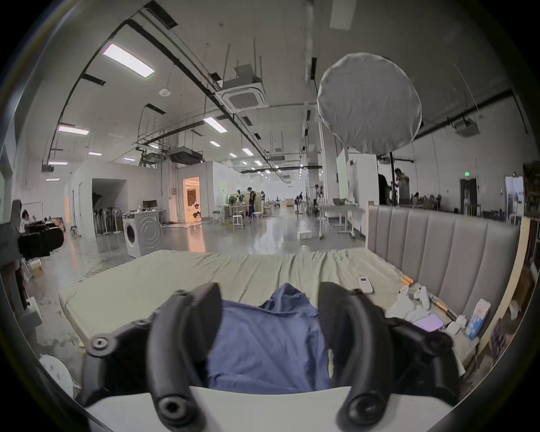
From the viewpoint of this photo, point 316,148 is 24.4 feet away.
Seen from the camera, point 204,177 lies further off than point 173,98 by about 9.9 feet.
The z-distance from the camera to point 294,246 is 10.1 feet.
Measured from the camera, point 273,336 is 1.4 feet away.
